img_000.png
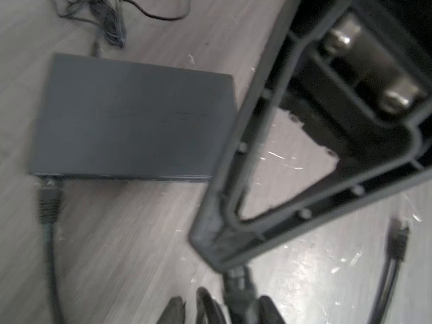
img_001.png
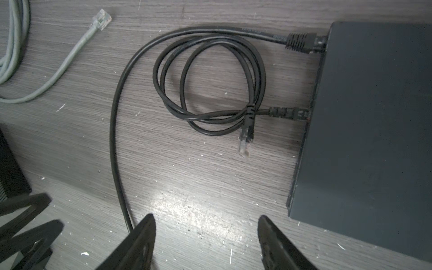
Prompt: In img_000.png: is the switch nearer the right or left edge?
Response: Left.

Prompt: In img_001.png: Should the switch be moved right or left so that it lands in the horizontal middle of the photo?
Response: Left.

